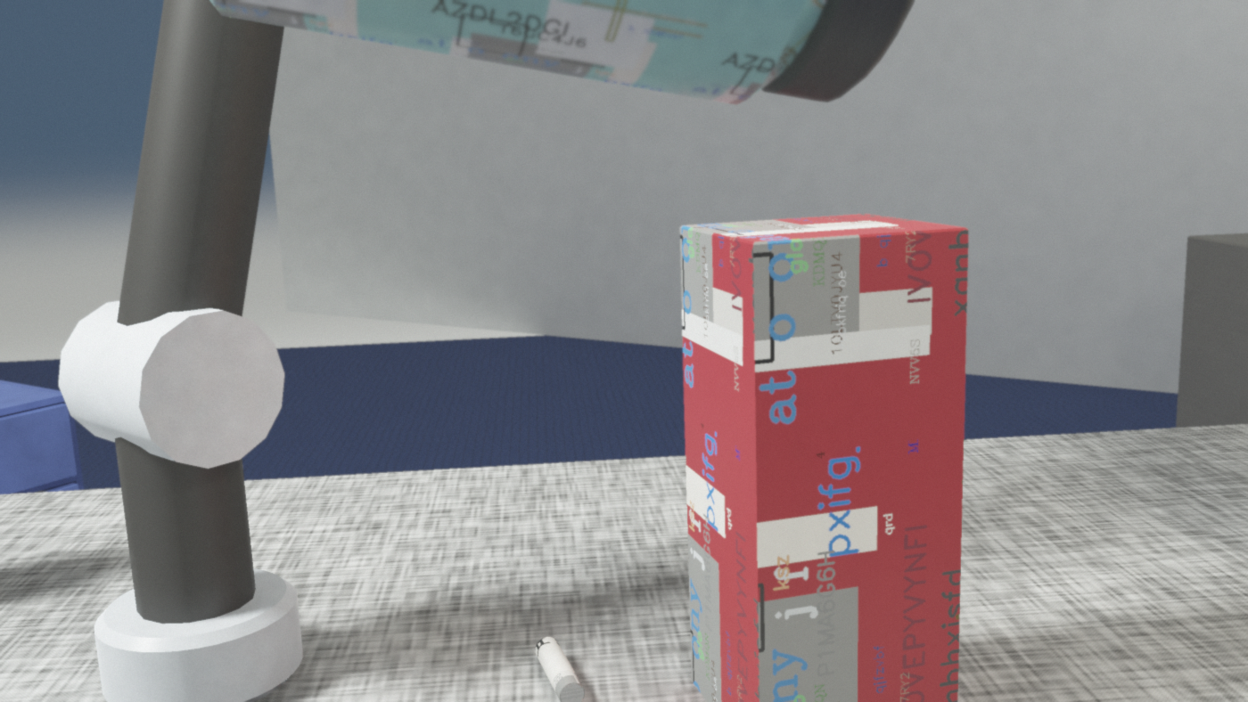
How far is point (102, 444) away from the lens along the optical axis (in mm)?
3540

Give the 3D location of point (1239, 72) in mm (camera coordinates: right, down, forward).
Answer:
(1832, -829, 3424)

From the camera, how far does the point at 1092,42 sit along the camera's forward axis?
3634mm

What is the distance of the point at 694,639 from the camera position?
46.0 centimetres

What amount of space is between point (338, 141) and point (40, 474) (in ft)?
14.017

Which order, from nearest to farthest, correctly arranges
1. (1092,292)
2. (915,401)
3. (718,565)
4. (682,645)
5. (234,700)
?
(915,401) < (718,565) < (234,700) < (682,645) < (1092,292)

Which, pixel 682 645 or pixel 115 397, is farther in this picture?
pixel 682 645

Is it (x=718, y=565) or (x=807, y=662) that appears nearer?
(x=807, y=662)

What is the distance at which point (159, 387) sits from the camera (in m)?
0.425

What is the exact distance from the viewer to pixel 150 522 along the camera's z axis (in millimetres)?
452

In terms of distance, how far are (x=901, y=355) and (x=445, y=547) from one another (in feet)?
1.073

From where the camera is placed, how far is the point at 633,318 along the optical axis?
4.816 m

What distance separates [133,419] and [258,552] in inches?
8.77

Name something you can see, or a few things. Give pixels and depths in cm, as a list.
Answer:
- box [825,457]: 38.7 cm

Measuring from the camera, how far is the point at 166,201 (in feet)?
1.449

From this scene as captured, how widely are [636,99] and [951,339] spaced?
4.340 m

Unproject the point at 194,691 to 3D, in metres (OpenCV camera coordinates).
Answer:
(-0.168, 0.133, 0.449)

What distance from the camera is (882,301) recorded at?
38.2 cm
